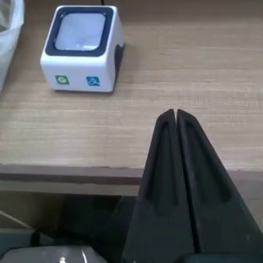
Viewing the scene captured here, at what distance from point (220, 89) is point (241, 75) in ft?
0.14

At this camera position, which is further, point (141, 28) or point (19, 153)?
point (141, 28)

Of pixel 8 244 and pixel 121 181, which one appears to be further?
pixel 8 244

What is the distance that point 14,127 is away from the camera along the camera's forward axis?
1.249ft

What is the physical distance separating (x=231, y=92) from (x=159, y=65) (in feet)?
0.37

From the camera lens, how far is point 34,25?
1.676 ft

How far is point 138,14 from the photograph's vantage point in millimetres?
508

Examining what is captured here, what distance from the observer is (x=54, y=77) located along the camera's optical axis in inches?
15.12

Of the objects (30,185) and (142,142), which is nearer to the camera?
(142,142)

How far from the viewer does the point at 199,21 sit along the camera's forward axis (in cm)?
48.5

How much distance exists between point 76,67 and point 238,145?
22.7 cm

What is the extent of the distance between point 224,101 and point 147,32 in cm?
18.7

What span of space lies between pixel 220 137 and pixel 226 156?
0.03m

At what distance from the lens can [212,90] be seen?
39.2 cm

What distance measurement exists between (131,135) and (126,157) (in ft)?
0.10

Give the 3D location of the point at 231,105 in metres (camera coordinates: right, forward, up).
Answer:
(0.136, 0.375, 0.036)

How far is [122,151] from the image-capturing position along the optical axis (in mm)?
349

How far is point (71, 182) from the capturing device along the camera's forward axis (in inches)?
16.63

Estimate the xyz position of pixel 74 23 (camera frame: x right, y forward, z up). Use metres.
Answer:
(-0.076, 0.389, 0.146)

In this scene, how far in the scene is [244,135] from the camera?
1.150 feet

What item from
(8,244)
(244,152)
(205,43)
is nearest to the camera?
(244,152)

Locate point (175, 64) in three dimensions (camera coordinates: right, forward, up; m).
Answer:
(0.068, 0.426, 0.102)

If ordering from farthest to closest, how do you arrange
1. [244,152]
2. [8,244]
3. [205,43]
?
[8,244] > [205,43] > [244,152]
